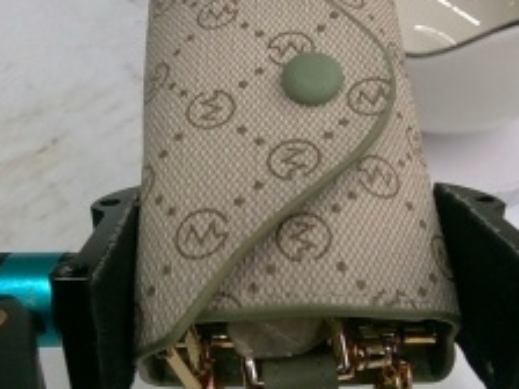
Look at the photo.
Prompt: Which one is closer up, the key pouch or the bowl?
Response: The key pouch

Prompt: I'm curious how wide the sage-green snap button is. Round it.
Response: 1 cm

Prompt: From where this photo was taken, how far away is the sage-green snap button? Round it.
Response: 9 cm

